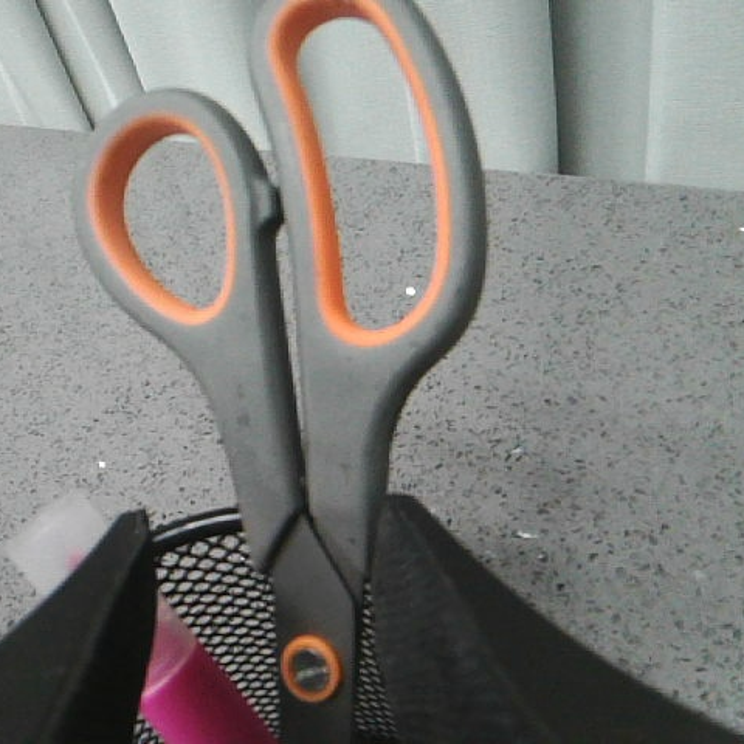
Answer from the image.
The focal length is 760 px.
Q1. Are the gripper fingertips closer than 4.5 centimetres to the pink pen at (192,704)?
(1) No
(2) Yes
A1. 2

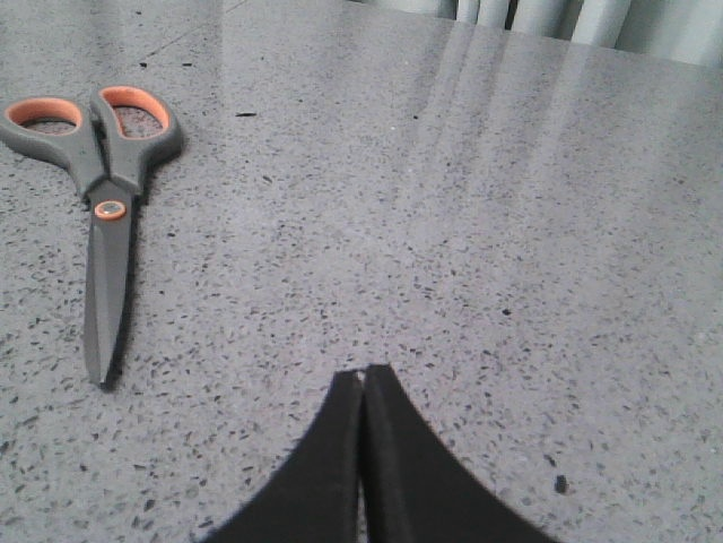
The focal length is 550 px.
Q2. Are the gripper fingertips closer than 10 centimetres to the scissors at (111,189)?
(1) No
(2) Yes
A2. 1

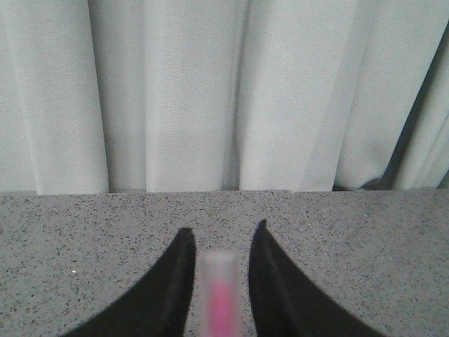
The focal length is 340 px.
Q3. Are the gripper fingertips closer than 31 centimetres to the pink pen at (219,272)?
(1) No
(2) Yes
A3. 2

